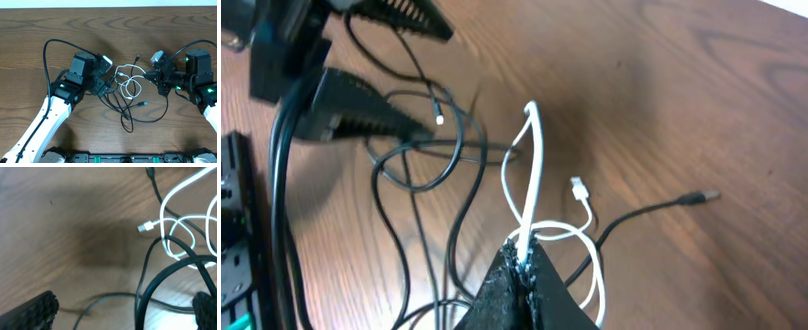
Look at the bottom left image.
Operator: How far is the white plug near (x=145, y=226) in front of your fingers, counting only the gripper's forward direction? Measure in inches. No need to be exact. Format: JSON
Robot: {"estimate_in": 7}
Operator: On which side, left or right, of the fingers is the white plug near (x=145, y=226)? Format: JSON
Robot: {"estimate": "right"}
